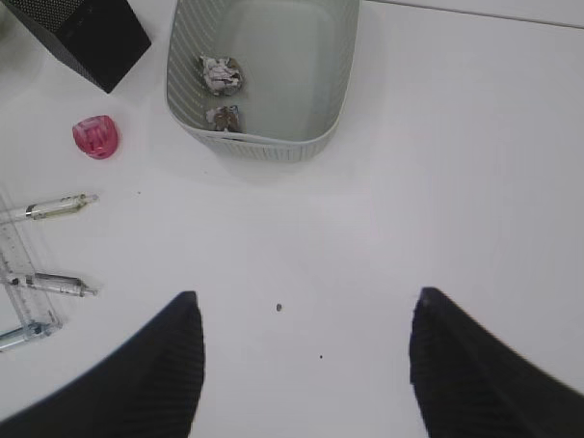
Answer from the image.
The planar move that aligns the end effector with the basket @ (290,39) is 0.7cm to the left and 2.4cm up.
Relative to my fingers, the pen holder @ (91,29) is on my left.
Along where the gripper points, the separation between its tips and the pink sharpener is 35.5cm.
Relative to my fingers, the pink sharpener is on my left.
In the camera picture, the jaws need to travel toward the pen holder by going up.
